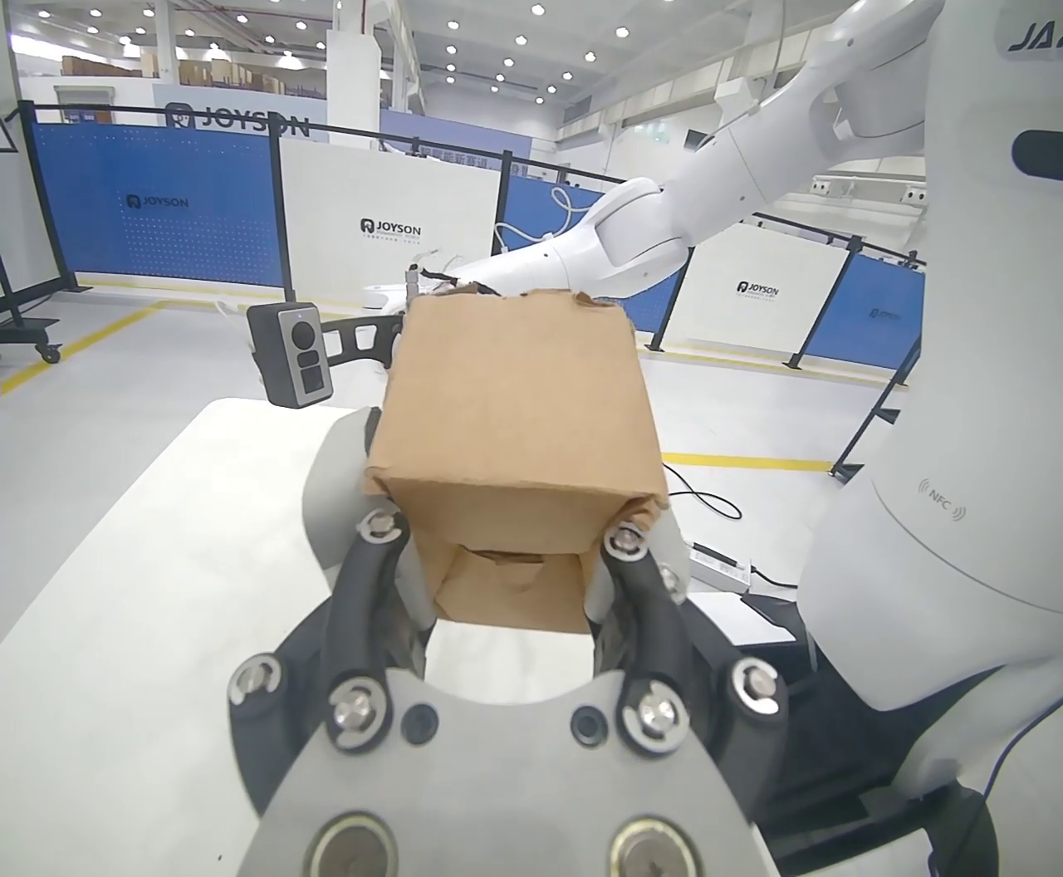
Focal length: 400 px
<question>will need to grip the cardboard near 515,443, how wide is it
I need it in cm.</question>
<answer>6.9 cm</answer>
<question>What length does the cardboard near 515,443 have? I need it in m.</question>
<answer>0.110 m</answer>
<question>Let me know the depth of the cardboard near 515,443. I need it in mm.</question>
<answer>96 mm</answer>
